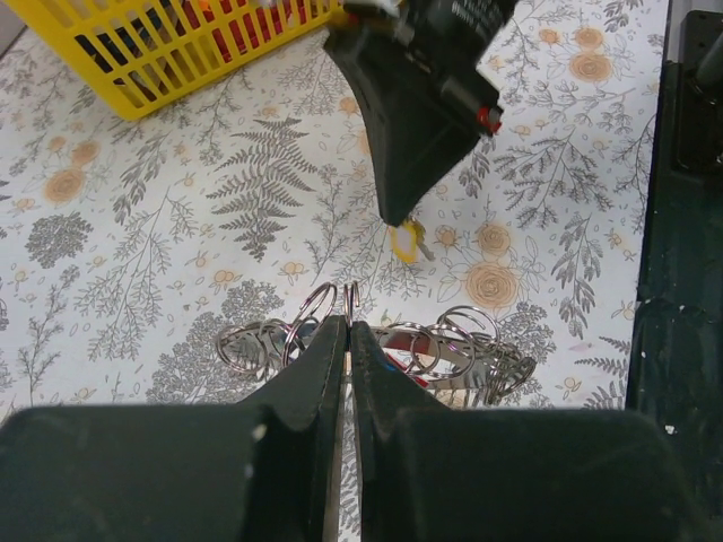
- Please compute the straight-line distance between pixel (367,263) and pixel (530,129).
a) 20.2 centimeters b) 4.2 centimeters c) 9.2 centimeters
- a
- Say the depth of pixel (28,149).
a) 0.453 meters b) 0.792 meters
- a
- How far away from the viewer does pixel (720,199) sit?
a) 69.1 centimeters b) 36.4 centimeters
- b
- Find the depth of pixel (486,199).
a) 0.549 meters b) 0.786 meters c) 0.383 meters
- c
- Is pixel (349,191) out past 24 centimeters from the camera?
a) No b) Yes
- b
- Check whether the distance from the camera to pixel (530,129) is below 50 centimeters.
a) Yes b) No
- a
